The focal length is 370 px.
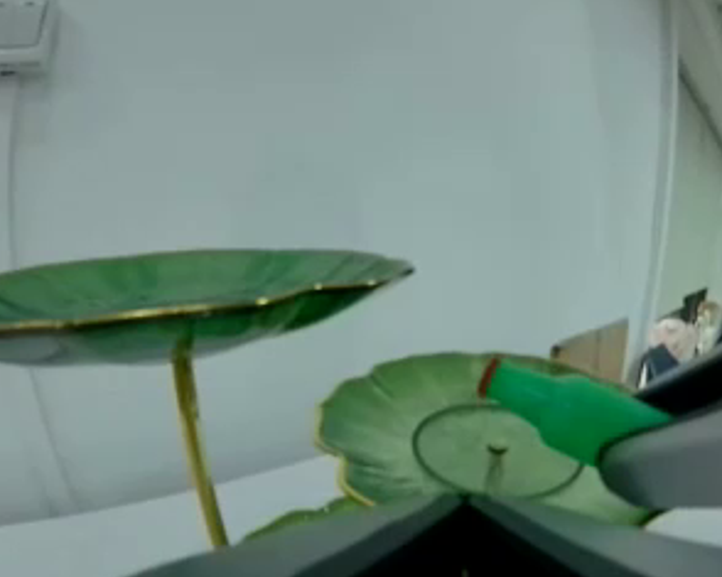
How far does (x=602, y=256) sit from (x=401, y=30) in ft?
3.040

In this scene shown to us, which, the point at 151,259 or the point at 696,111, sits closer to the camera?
the point at 151,259

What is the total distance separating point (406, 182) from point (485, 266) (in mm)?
256

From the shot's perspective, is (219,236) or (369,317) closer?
(219,236)

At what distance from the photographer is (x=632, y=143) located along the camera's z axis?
106.6 centimetres

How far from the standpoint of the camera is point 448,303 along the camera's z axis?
0.681 meters

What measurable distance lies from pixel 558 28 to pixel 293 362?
980mm

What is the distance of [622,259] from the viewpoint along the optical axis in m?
1.129

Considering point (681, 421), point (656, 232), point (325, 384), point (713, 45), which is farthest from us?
point (713, 45)

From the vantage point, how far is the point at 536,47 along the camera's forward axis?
0.709 m

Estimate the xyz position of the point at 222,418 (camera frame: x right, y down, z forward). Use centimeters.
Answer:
(-19.3, 17.2, 49.1)

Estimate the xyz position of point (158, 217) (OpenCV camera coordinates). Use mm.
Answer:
(-237, -83, 425)

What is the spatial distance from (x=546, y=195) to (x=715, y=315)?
13.363ft

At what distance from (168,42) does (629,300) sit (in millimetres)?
1595

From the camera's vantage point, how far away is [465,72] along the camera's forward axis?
24.33 inches

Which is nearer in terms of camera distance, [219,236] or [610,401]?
[610,401]

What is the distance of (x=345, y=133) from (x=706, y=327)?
4321 millimetres

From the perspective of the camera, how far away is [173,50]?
39.5cm

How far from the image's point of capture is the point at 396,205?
0.590m

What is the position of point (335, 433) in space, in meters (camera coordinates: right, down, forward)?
(-0.015, 0.071, 0.178)

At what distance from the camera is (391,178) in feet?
1.891

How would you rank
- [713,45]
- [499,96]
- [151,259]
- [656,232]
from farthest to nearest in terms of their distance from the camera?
[713,45] > [656,232] > [499,96] > [151,259]

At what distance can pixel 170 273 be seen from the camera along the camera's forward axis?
19.4 cm
